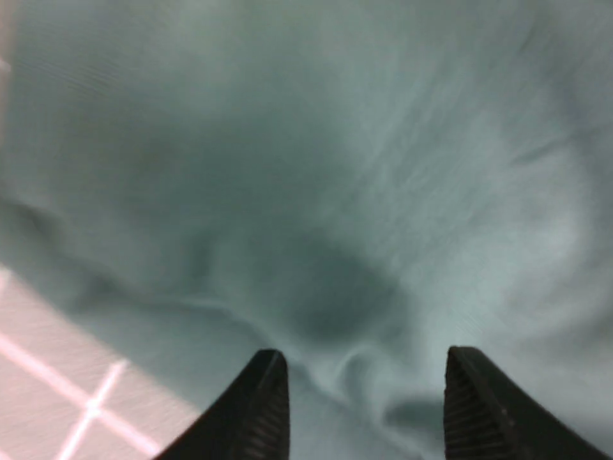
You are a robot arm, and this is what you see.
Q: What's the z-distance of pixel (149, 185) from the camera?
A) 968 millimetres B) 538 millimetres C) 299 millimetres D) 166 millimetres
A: D
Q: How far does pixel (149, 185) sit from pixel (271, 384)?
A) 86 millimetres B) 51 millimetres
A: A
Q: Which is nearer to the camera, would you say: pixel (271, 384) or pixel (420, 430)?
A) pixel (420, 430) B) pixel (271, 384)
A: B
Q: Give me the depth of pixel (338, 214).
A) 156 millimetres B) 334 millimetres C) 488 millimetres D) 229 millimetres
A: A
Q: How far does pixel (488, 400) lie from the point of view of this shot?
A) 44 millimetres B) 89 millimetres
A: B
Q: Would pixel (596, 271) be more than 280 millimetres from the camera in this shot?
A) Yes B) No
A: B
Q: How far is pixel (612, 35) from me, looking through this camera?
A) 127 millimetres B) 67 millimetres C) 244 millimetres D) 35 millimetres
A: A
